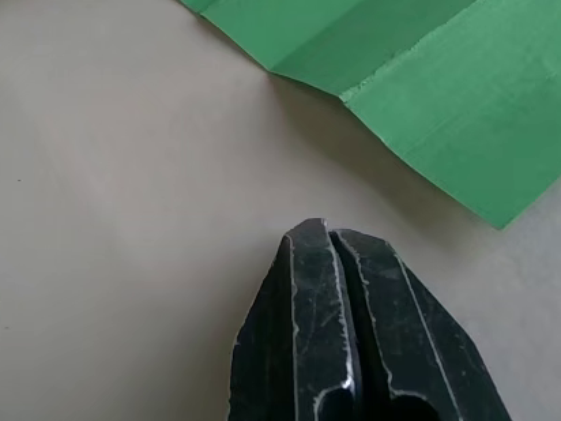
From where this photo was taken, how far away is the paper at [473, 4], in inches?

The camera is 4.6 inches from the paper at [473, 4].

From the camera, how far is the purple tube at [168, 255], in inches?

This photo doesn't show any purple tube.

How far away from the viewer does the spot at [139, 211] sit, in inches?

5.0 inches.

